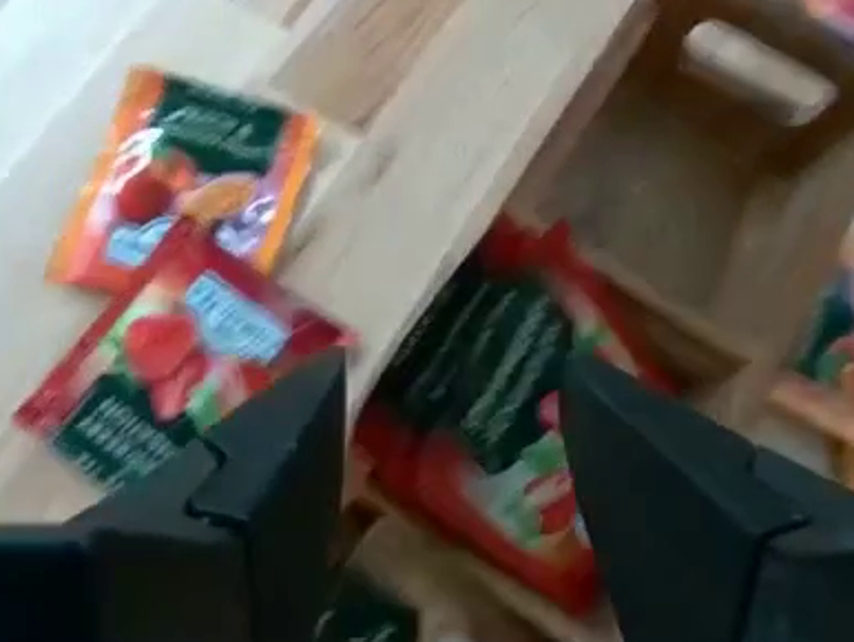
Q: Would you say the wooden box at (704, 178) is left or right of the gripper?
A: Right.
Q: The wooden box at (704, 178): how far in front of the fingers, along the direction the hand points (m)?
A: 0.123 m.
